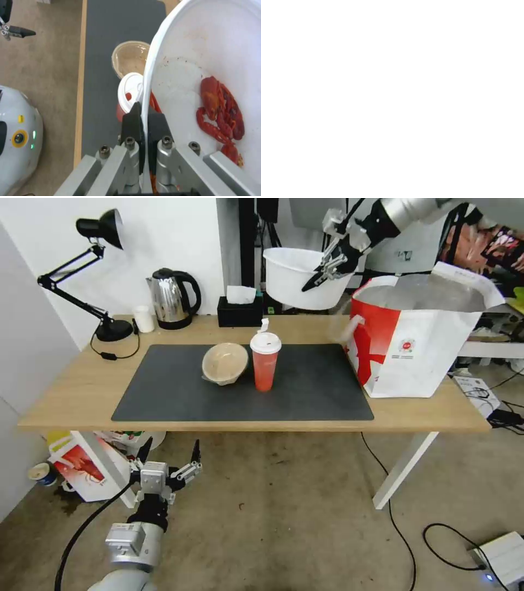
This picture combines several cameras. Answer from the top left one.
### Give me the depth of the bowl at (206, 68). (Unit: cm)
19.9 centimetres, roughly.

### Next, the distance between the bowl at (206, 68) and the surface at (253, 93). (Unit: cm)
Around 6.8 centimetres.

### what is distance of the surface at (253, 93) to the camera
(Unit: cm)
Roughly 18.7 centimetres from the viewpoint.

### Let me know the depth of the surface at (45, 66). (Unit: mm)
It's roughly 1252 millimetres from the lens.

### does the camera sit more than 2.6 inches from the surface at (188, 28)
yes

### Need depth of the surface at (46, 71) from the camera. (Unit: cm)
124.4 centimetres.

